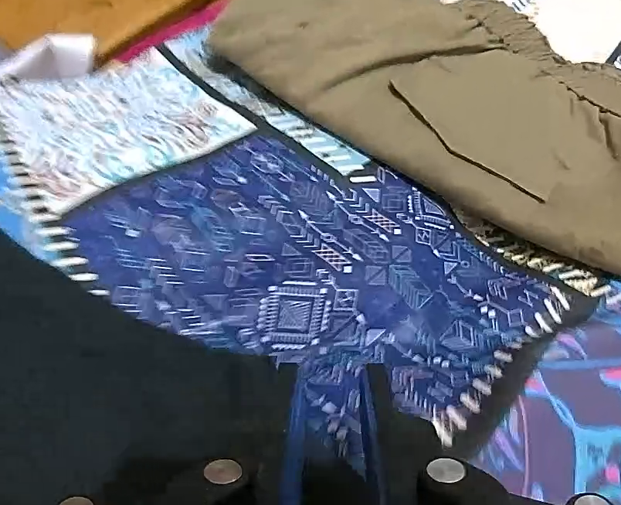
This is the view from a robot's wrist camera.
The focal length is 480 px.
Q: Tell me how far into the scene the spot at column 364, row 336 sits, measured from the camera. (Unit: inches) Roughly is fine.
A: 9 in.
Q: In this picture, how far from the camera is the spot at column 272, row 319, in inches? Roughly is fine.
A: Approximately 8 in.
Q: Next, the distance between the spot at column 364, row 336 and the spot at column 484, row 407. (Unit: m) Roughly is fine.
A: I get 0.07 m.
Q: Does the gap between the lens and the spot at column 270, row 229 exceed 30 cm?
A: No
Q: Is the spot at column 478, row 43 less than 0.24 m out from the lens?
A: No
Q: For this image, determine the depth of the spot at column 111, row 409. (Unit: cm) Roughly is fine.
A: Roughly 15 cm from the viewpoint.
